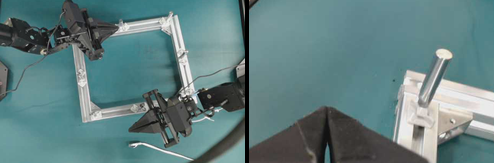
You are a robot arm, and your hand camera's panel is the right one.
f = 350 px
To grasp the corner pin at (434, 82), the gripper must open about 1 centimeter.
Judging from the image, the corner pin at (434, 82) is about 5 centimeters long.
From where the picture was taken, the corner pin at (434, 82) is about 26 centimeters away.
